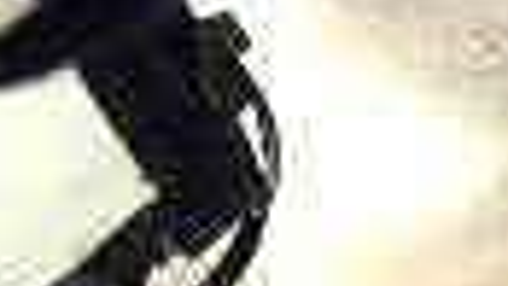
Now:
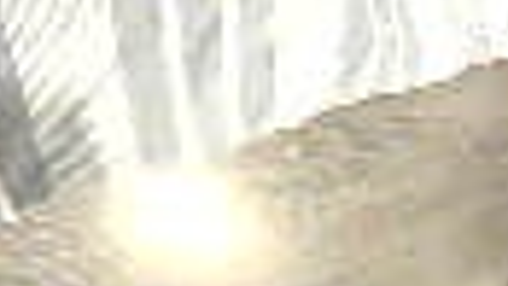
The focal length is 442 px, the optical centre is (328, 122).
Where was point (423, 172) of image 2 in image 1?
out of view
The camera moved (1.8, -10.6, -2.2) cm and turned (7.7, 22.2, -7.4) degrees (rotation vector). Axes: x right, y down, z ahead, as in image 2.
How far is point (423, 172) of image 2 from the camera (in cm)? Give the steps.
Same point in image 1: out of view, so can't triangulate
Depth by eye ≈ 22.3 cm
